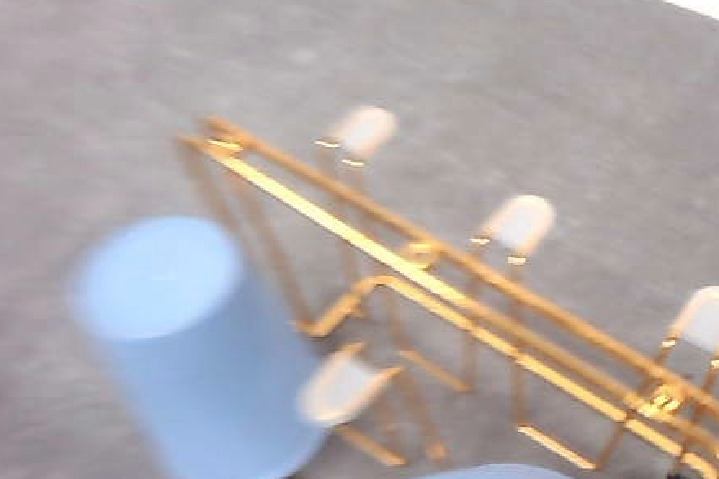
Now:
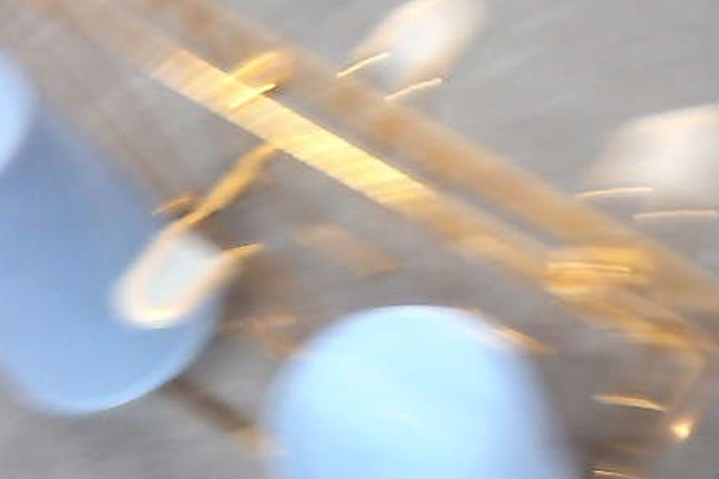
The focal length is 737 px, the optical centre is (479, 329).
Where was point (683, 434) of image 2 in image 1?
out of view
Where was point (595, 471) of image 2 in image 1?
out of view
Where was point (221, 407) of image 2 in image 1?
out of view
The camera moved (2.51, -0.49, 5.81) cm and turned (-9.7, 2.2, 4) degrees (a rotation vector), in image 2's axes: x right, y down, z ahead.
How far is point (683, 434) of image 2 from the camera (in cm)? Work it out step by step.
Same point in image 1: out of view, so can't triangulate
Depth by eye ~ 30.7 cm
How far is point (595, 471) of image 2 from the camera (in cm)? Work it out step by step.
Same point in image 1: out of view, so can't triangulate
Depth by eye ~ 30.2 cm
